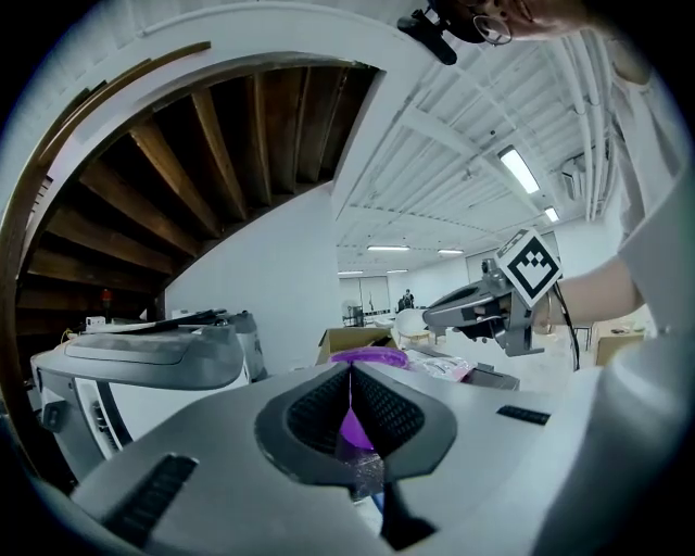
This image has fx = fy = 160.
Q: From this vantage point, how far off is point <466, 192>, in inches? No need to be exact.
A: Around 83 inches
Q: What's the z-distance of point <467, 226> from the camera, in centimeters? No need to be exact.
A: Around 323 centimeters
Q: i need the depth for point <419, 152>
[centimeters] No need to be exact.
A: Around 146 centimeters
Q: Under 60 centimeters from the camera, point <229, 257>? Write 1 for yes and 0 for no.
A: 0
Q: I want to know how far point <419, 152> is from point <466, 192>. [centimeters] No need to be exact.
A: Around 128 centimeters
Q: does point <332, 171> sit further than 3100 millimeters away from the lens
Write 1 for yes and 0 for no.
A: 0
